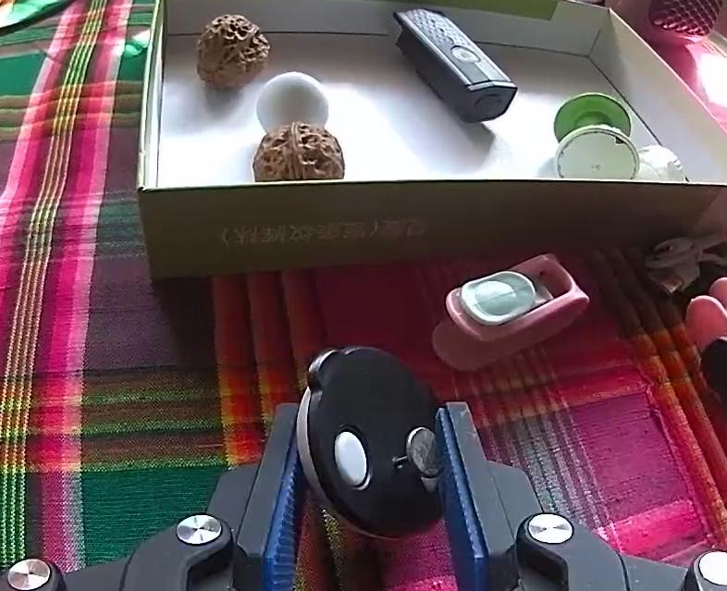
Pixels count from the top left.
Please report the distance between the lens and the point at (724, 341).
A: 6.1 inches B: 9.0 inches C: 13.3 inches
-> A
Depth reading at the point at (315, 277)?
A: 3.2 inches B: 6.6 inches C: 13.7 inches
-> B
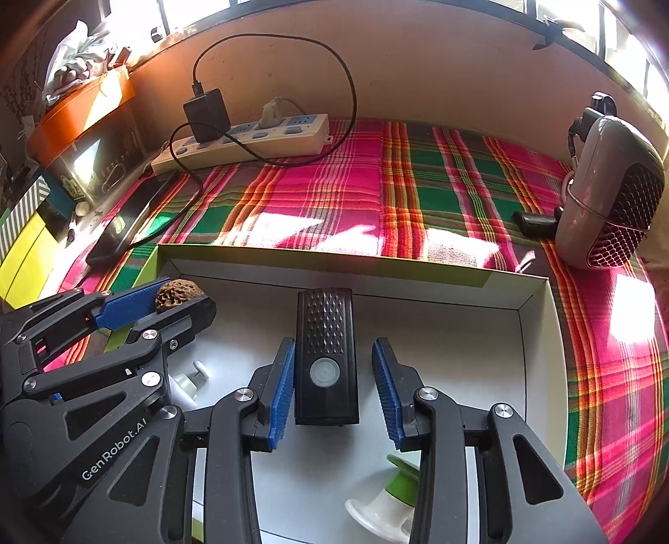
Please report the distance between the lens and the point at (256, 326).
A: 2.0 inches B: 5.6 inches C: 9.4 inches D: 3.4 inches
-> B
Depth reading at the point at (241, 153)?
A: 5.7 inches B: 10.3 inches C: 18.4 inches
-> B
